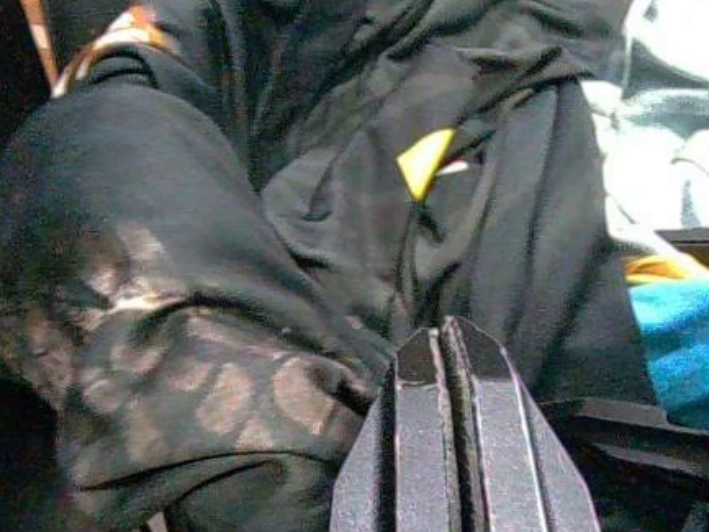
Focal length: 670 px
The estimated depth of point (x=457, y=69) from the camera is 0.26 metres.
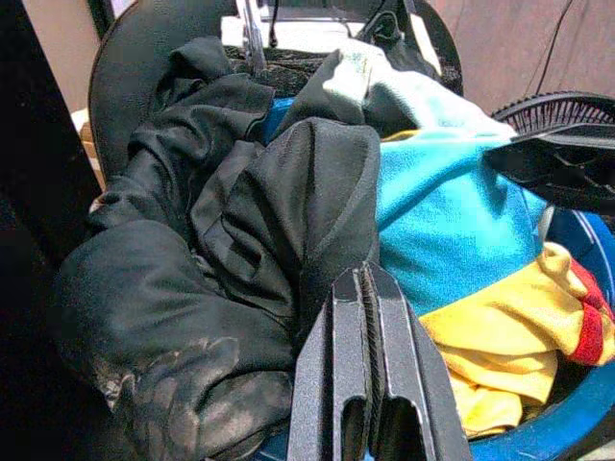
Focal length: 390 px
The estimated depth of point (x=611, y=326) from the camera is 0.17 metres.
